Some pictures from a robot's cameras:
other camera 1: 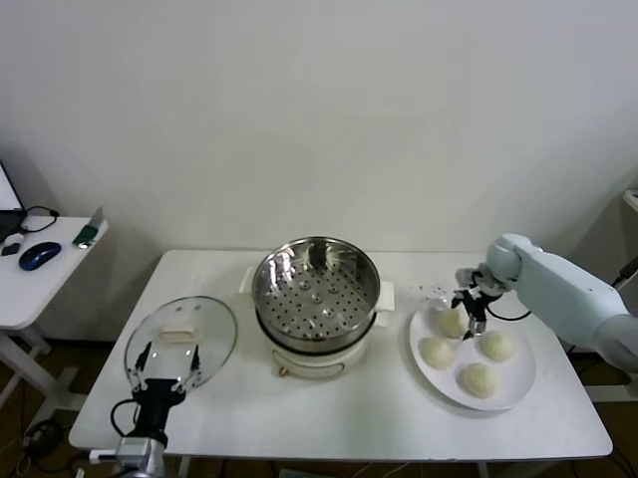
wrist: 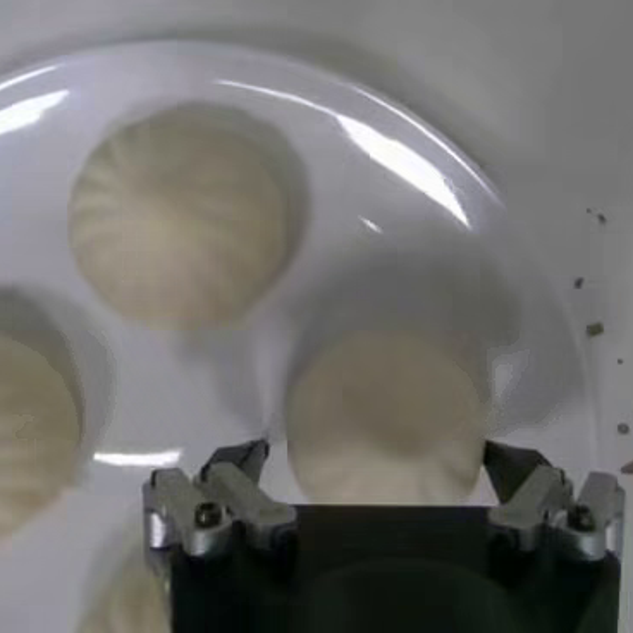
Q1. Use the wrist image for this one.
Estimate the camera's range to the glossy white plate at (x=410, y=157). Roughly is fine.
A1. 22 cm.

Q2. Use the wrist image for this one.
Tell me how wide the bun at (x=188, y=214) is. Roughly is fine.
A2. 9 cm.

